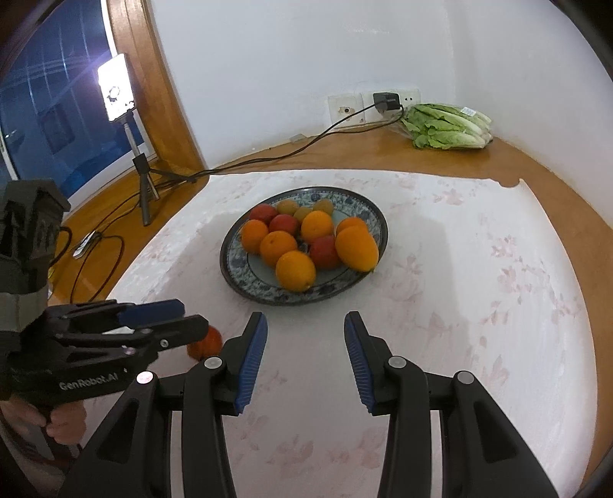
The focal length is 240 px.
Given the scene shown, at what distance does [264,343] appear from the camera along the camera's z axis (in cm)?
10.1

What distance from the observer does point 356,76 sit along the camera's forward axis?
1.451 ft

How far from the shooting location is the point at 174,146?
44.6 centimetres

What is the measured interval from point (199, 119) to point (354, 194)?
0.420 meters

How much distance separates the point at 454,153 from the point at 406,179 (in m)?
0.176

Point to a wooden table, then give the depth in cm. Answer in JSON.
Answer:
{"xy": [383, 149], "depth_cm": 40.6}

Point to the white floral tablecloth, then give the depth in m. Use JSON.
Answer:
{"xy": [479, 307], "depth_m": 0.157}

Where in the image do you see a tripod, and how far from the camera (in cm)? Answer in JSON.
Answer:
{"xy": [144, 184], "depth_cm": 40.2}

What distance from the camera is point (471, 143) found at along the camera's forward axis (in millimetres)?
332

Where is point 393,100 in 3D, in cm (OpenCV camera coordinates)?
(19.9, -35.6, 42.5)

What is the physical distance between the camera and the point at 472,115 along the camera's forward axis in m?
0.344

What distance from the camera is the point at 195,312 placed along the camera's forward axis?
0.217m

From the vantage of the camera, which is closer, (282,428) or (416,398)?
(416,398)

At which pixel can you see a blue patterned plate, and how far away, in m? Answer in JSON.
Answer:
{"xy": [245, 276], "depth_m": 0.227}

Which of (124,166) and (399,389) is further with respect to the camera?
(124,166)

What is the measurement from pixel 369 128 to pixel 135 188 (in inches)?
24.40

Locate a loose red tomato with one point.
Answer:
[205,343]

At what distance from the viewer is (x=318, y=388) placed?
150mm

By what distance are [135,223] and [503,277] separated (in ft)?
2.112

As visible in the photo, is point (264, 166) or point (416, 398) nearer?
point (416, 398)

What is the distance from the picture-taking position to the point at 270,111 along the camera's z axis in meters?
0.472

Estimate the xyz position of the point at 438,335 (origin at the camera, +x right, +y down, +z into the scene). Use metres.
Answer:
(0.102, 0.060, 0.154)
